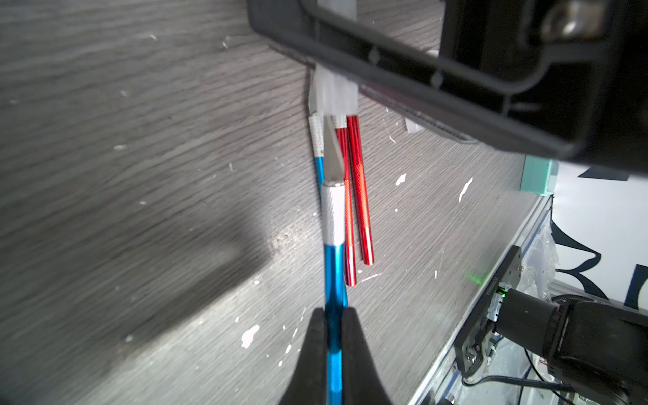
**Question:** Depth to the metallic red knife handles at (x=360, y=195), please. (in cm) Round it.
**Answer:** 14 cm

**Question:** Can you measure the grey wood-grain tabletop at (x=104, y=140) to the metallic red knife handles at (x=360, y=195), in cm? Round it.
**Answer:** 12 cm

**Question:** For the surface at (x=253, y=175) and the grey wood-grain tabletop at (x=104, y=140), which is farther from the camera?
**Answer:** the surface at (x=253, y=175)

